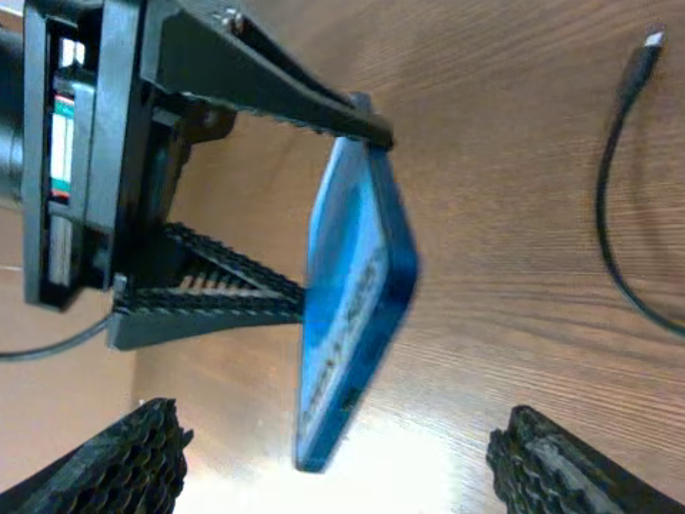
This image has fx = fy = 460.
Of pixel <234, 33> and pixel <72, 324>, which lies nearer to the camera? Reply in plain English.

That would be pixel <234, 33>.

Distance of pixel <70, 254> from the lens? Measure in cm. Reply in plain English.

Depth: 15.2 cm.

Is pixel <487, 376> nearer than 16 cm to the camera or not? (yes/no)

no

